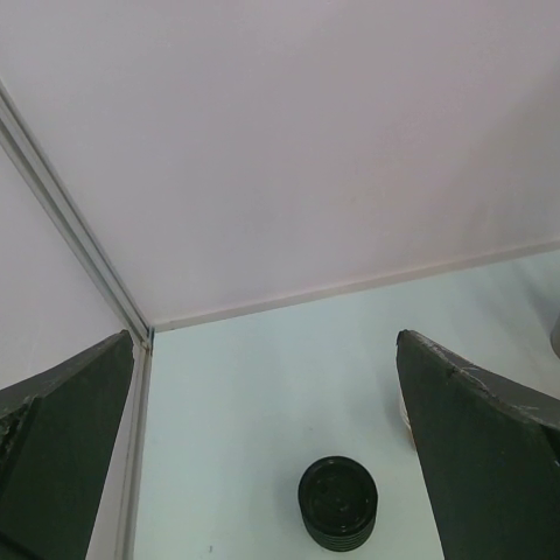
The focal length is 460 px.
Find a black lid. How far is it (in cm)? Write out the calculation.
Location: (337, 492)
Endpoints: (300, 504), (376, 504)
Apparent span = 376 - 300 = 76 px
Actual span ~ 8.5 cm
Depth = focal length * actual span / apparent span = 460 * 8.5 / 76 = 51.4 cm
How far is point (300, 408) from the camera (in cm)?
68.4
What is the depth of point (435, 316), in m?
0.75
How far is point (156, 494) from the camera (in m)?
0.64
